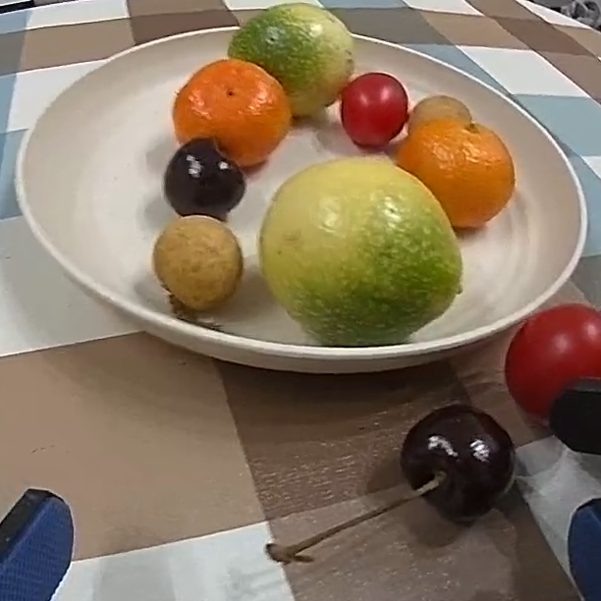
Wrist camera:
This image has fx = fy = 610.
<question>If the red tomato at [566, 343] and the dark cherry at [205, 184] were swept leftward together in the camera's view, which of the red tomato at [566, 343] or the dark cherry at [205, 184] would be at the back, liable to be bumped from behind? Return JSON.</question>
<answer>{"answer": "the red tomato"}</answer>
<question>If a bug swapped left and right in a detector, which object would it wrongly call the right one, the dark cherry at [205, 184] or the red tomato at [566, 343]? Return JSON.</question>
<answer>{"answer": "the dark cherry"}</answer>
<question>A graduated filter darkens the photo progressively toward its bottom edge. Which of the dark cherry at [205, 184] or the red tomato at [566, 343] gets darkened more? Return JSON.</question>
<answer>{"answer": "the red tomato"}</answer>
